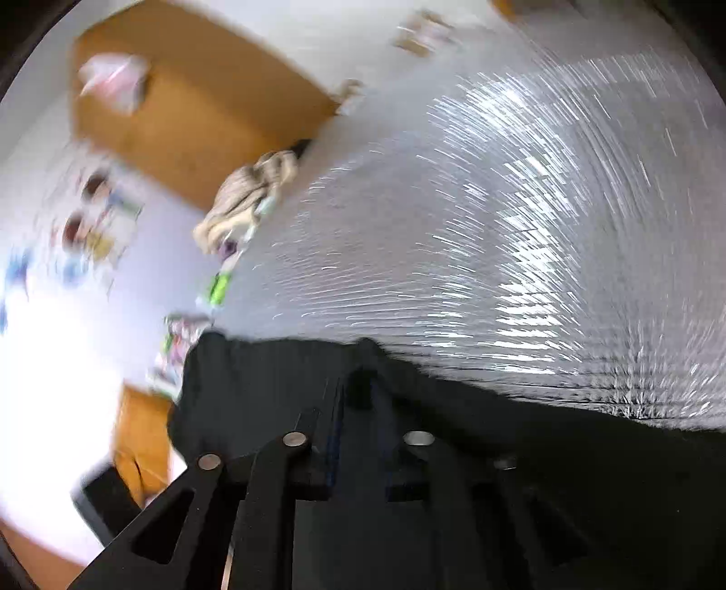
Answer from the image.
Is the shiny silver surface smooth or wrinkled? Finely wrinkled
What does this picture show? A tilted close-up view shows black gripper parts and dark fabric against a shiny silver sheet, with a blurred room behind.
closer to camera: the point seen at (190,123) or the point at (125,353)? The point seen at (190,123)
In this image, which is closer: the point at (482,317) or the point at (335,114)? The point at (482,317)
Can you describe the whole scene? The view is strongly tilted, with a black gripper and dark cloth along the bottom and a crinkled, reflective silver sheet filling much of the right side. On the left, a blurred room has a pale wall with colourful cartoon-like figures, a brown panel and some small items, including a striped cloth.
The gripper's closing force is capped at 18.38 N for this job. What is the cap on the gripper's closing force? The closing force is capped at 18.38 N.
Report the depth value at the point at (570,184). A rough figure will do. About 10 cm
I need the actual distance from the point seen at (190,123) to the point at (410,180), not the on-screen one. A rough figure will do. About 116 cm
